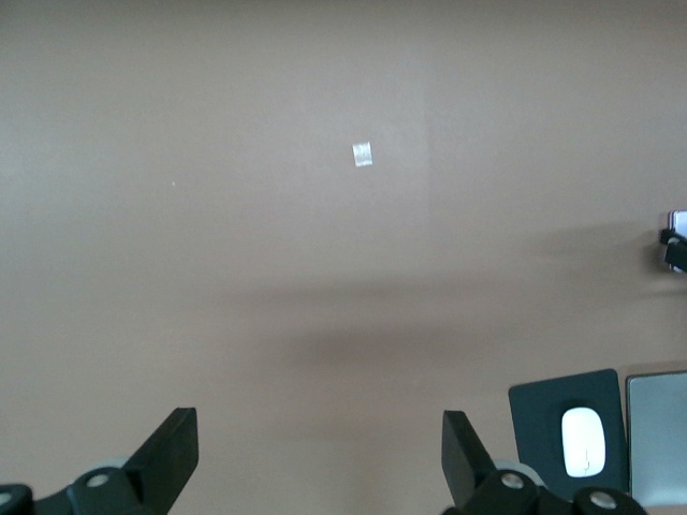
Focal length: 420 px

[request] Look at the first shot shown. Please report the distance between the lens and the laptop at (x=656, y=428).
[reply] 0.619 metres.
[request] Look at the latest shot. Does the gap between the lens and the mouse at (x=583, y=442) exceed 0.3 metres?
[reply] Yes.
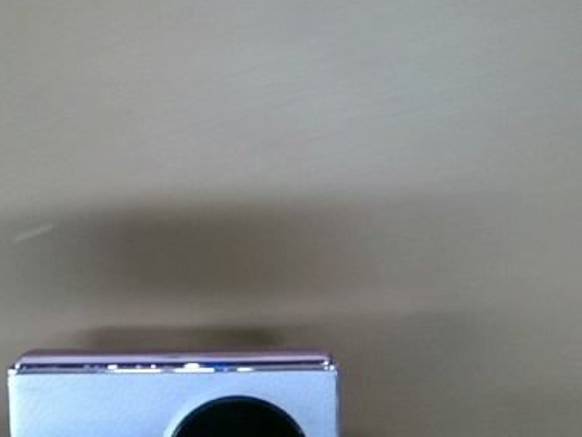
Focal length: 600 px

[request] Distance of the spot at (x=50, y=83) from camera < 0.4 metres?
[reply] Yes.
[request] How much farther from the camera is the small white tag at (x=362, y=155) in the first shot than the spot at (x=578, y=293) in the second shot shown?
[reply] 0.401 metres.
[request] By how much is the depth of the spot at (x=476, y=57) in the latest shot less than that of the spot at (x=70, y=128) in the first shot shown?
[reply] 0.427 metres.
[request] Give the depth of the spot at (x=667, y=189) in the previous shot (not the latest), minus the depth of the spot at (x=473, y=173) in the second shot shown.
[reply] 0.392 metres.
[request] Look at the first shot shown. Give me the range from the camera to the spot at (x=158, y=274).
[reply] 0.631 metres.
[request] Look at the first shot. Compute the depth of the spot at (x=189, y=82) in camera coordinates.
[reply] 0.581 metres.
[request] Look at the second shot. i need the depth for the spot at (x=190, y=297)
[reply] 0.177 metres.
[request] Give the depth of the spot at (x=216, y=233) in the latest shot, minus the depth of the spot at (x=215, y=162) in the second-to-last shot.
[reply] -0.423 metres.
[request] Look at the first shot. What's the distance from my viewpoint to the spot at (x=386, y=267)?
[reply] 0.610 metres.
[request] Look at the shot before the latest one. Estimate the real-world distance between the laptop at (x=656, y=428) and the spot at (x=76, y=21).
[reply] 1.026 metres.
